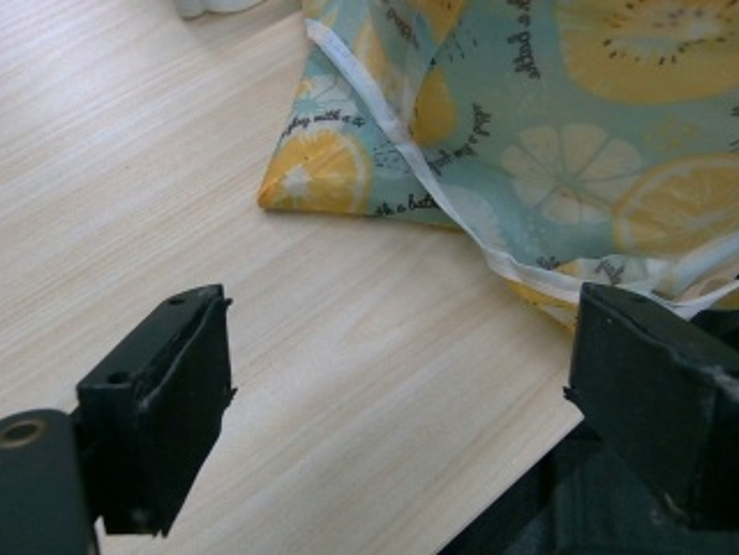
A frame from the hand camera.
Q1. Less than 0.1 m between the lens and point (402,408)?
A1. No

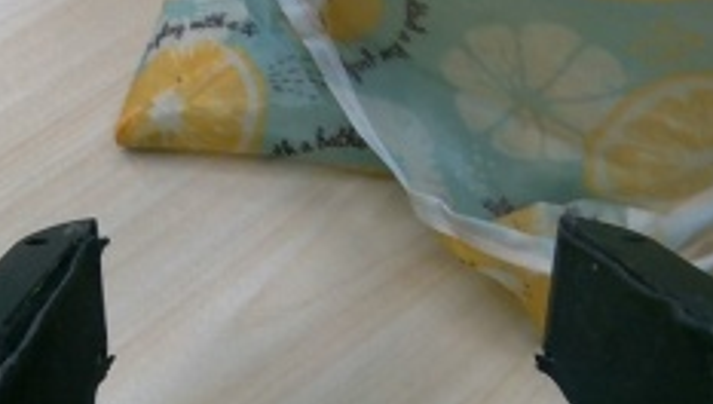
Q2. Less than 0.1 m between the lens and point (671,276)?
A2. Yes

